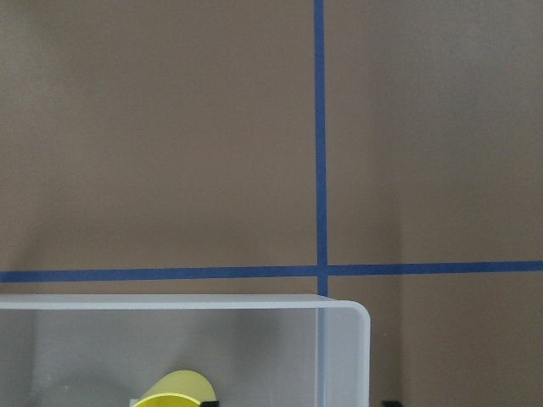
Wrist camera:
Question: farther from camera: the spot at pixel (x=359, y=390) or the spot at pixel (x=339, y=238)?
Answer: the spot at pixel (x=339, y=238)

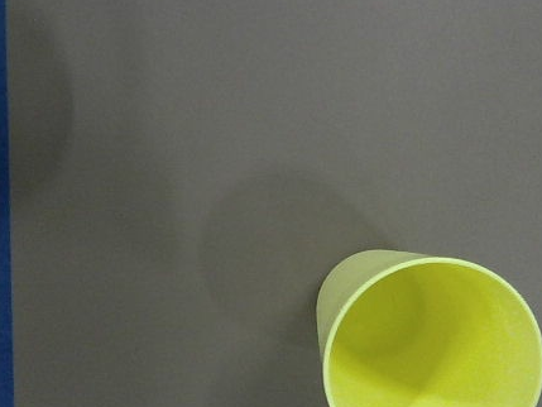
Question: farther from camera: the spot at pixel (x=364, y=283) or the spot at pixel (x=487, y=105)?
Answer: the spot at pixel (x=487, y=105)

